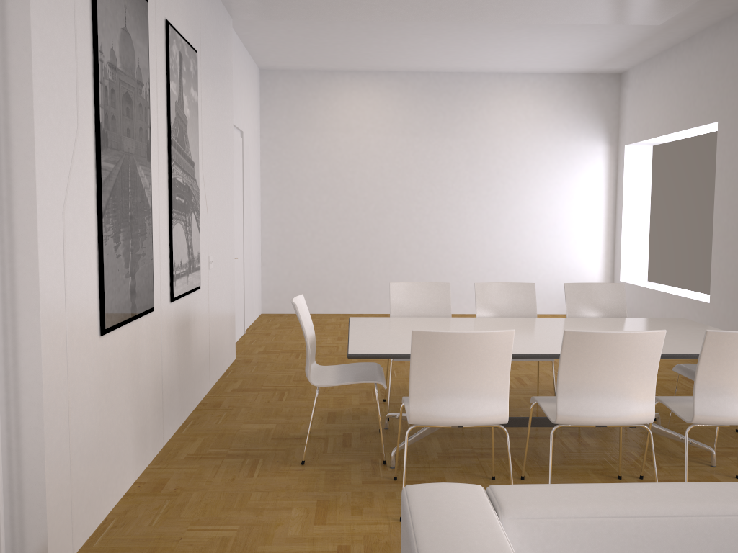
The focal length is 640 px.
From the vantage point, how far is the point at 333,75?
9.11 m

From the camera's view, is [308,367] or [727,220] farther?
[727,220]

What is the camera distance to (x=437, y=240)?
9.32m

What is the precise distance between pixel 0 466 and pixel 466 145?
7804mm

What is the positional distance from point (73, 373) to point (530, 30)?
20.2 ft

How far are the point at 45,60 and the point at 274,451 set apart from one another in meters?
2.52

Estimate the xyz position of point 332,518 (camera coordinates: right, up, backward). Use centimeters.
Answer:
(-17, -122, -305)

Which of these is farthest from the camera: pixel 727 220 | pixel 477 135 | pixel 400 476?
pixel 477 135

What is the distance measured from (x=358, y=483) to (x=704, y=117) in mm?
5863

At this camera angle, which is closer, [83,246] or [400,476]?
[83,246]

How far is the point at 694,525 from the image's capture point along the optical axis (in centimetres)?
129

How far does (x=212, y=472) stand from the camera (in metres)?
3.58

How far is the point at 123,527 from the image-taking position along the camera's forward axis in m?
2.95

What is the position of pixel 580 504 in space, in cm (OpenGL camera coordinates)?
(44, -50, -132)

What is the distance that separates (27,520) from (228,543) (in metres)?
0.82

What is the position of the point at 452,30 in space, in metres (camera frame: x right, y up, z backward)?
(0.93, 2.59, -7.11)

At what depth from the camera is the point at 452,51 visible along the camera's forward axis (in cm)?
801

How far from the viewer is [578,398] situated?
302 centimetres

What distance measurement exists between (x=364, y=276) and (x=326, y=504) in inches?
245

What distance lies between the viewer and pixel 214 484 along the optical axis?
11.2ft

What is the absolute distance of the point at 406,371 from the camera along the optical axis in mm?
5913

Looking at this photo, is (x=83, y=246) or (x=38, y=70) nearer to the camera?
(x=38, y=70)

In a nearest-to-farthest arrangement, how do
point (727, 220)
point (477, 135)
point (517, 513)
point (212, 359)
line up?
point (517, 513) → point (212, 359) → point (727, 220) → point (477, 135)
